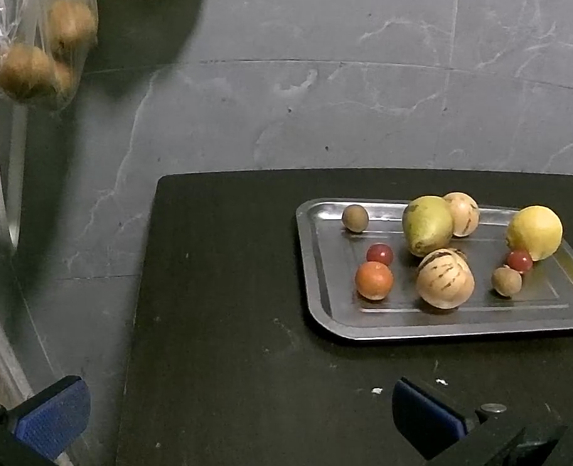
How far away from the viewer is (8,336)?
1.998 ft

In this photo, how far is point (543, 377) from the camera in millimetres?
331

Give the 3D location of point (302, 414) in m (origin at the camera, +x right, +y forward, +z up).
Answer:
(0.013, 0.302, -0.123)

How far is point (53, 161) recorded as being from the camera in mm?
560

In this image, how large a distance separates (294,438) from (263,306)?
0.131m

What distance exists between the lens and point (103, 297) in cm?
68.8

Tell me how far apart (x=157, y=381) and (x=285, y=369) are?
0.095m

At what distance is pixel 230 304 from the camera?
0.392m

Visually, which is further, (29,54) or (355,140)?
(355,140)

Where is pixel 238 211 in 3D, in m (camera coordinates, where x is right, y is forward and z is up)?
(-0.054, 0.520, 0.024)

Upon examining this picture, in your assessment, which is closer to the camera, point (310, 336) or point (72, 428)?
point (72, 428)

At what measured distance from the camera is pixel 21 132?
484 millimetres

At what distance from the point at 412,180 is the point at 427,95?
0.117 meters

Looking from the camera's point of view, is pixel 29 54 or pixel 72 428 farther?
pixel 29 54

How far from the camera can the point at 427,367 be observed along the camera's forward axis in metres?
0.341

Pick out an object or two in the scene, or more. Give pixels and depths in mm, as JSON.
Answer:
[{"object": "orange fruit", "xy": [374, 279], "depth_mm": 392}, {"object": "yellow lemon", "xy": [535, 232], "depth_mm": 434}, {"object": "dark table", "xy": [236, 338], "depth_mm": 360}, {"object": "green pear", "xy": [427, 225], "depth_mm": 432}]

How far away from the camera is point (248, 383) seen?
32.2 centimetres

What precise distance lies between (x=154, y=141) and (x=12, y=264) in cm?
30.4
